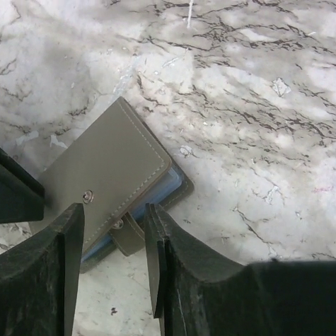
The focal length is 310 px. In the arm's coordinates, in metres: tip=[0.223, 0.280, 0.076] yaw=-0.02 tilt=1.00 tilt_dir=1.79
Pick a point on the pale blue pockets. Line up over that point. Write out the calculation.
Pale blue pockets: pixel (168, 185)
Spot straight below the gripper: (138, 206)
Offset right in the image ≈ 0.016 m
Offset up in the image ≈ 0.012 m
Image right, in the arm's axes = (cos(yaw), sin(yaw)) = (cos(-0.02), sin(-0.02)) = (1.000, -0.020)
Image up, in the arm's axes = (-sin(yaw), cos(yaw)) = (0.020, 1.000)
Move = offset right * image right + offset up * image up = 0.016 * (1.000, -0.020) + 0.012 * (0.020, 1.000) = (0.016, 0.012) m
New position = tip + move = (0.223, 0.280) + (0.016, 0.012) = (0.239, 0.292) m
Distance to move = sqrt(0.016^2 + 0.012^2) = 0.02000 m
Lined up to begin with (within 0.02 m)? 0.02000 >= 0.02, so no
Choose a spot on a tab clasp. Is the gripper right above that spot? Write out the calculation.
Tab clasp: pixel (129, 239)
Spot straight below the gripper: (138, 206)
Offset right in the image ≈ -0.008 m
Offset up in the image ≈ -0.021 m
Image right, in the arm's axes = (cos(yaw), sin(yaw)) = (cos(-0.02), sin(-0.02)) = (1.000, -0.020)
Image up, in the arm's axes = (-sin(yaw), cos(yaw)) = (0.020, 1.000)
Move = offset right * image right + offset up * image up = -0.008 * (1.000, -0.020) + (-0.021) * (0.020, 1.000) = (-0.008, -0.021) m
New position = tip + move = (0.223, 0.280) + (-0.008, -0.021) = (0.215, 0.259) m
Distance to move = sqrt((-0.008)^2 + (-0.021)^2) = 0.022 m
Lined up (within 0.02 m)? 0.022 >= 0.02, so no
